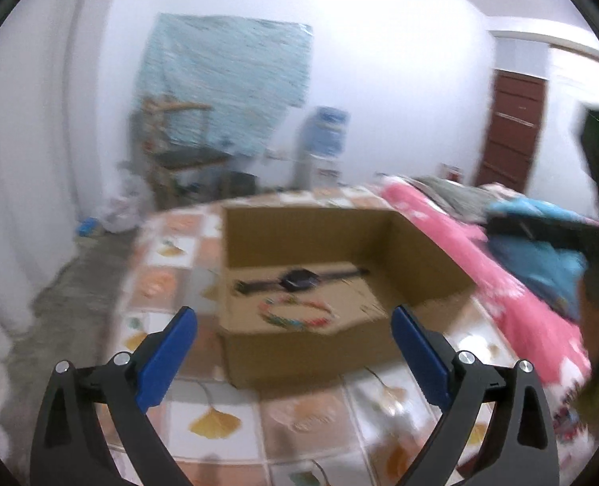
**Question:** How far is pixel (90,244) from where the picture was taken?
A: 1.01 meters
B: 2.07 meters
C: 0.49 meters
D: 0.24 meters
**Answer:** A

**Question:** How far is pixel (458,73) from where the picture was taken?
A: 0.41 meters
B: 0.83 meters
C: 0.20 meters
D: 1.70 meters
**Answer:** D

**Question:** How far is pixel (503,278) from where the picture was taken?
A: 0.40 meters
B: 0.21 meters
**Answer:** A

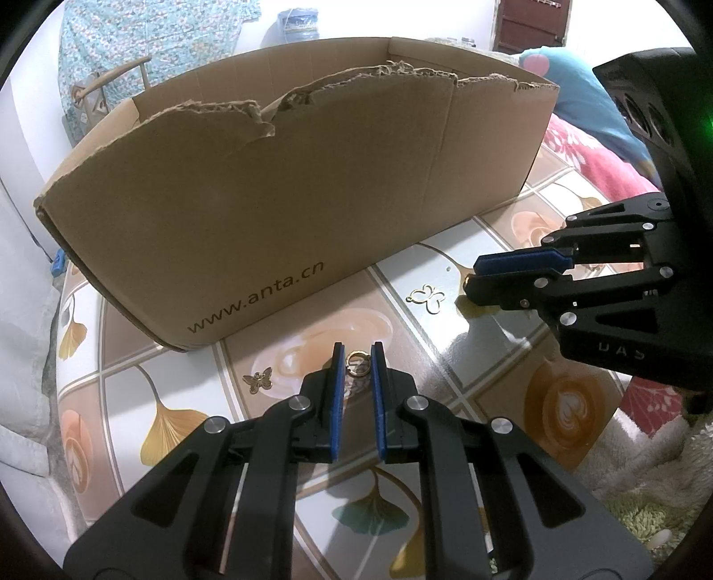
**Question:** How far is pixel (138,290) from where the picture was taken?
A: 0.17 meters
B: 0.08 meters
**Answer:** B

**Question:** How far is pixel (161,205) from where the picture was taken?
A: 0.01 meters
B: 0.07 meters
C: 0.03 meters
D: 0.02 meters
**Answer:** B

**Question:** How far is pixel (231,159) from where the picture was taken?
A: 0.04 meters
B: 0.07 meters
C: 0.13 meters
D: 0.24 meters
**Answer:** B

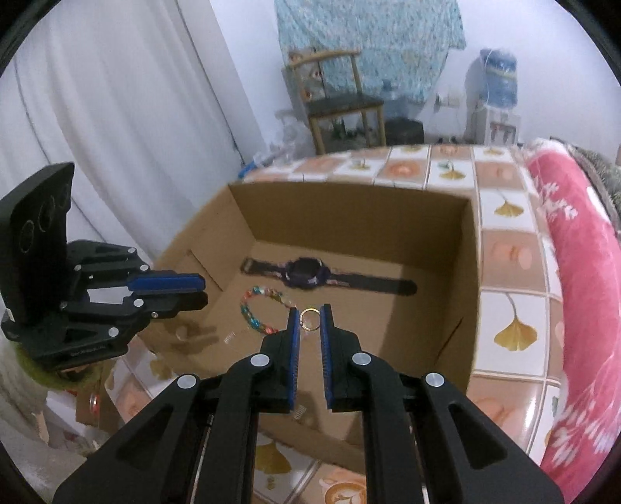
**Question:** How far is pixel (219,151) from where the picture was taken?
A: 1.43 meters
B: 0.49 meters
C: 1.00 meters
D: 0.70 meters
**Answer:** A

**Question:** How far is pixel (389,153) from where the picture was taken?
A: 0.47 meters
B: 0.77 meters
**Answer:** A

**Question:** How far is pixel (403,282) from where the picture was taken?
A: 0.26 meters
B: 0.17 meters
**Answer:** A

